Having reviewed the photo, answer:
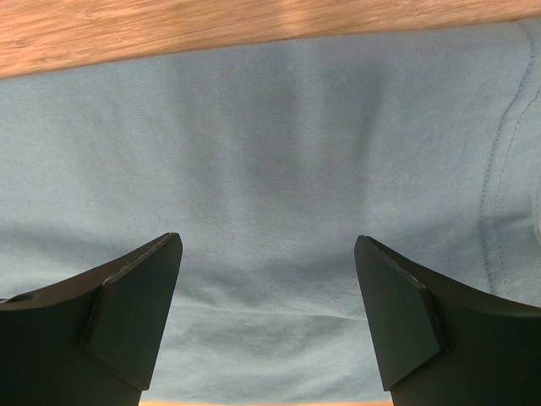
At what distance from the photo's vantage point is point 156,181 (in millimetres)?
189

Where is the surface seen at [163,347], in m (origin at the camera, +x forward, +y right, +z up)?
(0.244, -0.080, -0.107)

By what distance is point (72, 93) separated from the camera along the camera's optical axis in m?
0.175

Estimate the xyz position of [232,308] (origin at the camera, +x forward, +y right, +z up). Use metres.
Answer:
(0.219, -0.026, -0.070)

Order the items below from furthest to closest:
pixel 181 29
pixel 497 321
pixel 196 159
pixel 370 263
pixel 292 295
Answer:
pixel 292 295 → pixel 196 159 → pixel 181 29 → pixel 370 263 → pixel 497 321

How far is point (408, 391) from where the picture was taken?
9.2 centimetres

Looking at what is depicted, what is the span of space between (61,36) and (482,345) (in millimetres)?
209

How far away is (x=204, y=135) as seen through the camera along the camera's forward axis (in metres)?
0.174

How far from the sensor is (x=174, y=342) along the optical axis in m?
0.241

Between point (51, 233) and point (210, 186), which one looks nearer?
point (210, 186)

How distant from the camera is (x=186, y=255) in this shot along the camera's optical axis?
208mm

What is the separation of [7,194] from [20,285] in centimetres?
7.5

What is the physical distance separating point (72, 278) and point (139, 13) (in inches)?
5.00

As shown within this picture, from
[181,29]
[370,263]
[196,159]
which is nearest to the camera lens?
[370,263]

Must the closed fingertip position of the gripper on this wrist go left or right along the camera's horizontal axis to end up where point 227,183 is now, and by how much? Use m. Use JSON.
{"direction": "left", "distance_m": 0.022}

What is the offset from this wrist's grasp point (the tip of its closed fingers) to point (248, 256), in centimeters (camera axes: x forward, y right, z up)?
(5.2, -1.2, -1.5)

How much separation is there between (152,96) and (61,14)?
0.056 meters

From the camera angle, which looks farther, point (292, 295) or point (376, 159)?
point (292, 295)

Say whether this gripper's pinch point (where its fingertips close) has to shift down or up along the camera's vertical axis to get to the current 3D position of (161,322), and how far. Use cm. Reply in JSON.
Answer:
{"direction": "down", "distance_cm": 2.8}

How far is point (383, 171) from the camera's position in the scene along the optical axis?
168 millimetres

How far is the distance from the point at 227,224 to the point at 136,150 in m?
0.066

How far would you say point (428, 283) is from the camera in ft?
0.292

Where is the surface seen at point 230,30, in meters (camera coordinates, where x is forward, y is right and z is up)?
(0.153, -0.019, 0.080)

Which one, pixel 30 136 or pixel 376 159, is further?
pixel 30 136

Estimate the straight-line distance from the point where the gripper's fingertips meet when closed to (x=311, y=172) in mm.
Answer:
48

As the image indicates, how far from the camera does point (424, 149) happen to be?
0.161 meters

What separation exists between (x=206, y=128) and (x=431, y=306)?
134 millimetres
